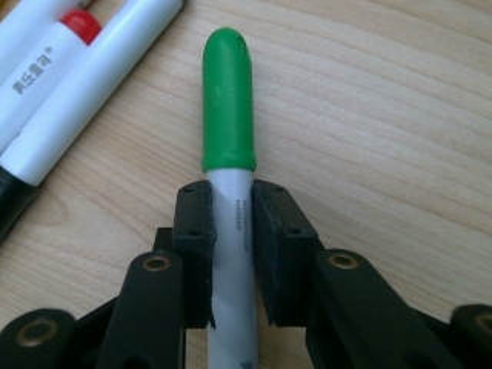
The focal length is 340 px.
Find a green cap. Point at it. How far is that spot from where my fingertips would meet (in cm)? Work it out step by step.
Where the fingertips would meet: at (228, 204), depth ≈ 11.2 cm
Green cap: at (228, 151), depth ≈ 8.7 cm
Forward = object depth - fingertip depth = 8.7 - 11.2 = -2.5 cm
Right of the fingertips ≈ -0.2 cm
Down from the fingertips ≈ -1.5 cm
Straight-line distance = sqrt(forward^2 + right^2 + down^2) = sqrt((-2.5)^2 + (-0.2)^2 + (-1.5)^2) = 2.9 cm
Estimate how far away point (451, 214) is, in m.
0.11
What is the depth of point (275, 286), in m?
0.07
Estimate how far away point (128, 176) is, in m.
0.12
